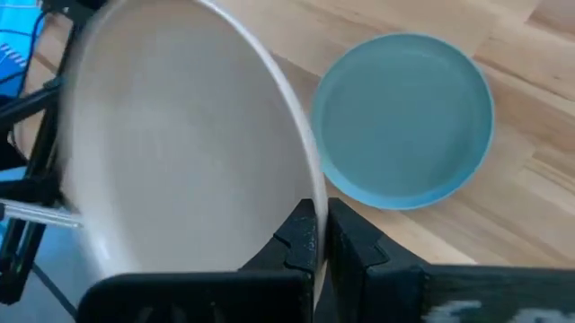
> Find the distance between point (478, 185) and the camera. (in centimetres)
That's 29.9 centimetres.
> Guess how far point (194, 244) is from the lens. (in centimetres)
Somewhere near 17.8 centimetres.
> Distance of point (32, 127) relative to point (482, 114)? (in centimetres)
My estimate is 75.0 centimetres.
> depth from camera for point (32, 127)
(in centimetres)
Approximately 56.3 centimetres.
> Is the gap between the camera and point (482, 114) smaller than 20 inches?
Yes
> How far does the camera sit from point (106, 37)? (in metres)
The camera is 0.153 metres from point (106, 37).
